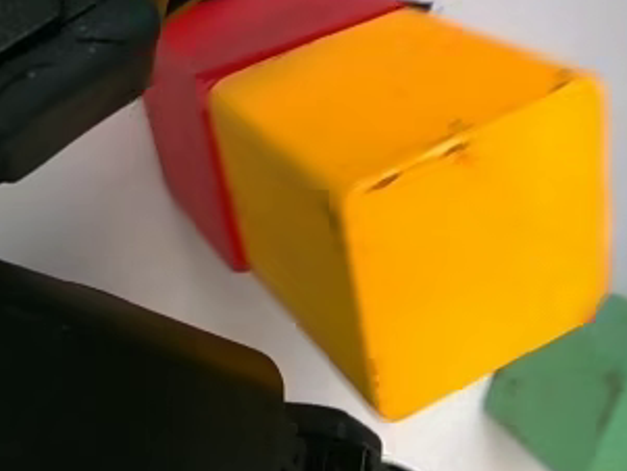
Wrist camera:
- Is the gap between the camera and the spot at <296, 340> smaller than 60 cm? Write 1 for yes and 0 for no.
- 1
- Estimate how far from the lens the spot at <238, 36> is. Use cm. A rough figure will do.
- Close to 17 cm.
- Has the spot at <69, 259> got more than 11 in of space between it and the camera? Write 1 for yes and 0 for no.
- 0
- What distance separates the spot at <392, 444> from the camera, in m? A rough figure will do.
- The spot at <392, 444> sits about 0.30 m away.
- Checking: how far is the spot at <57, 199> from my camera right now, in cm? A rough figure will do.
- Roughly 20 cm from the viewpoint.
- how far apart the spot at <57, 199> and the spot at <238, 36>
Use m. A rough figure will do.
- Somewhere around 0.07 m.
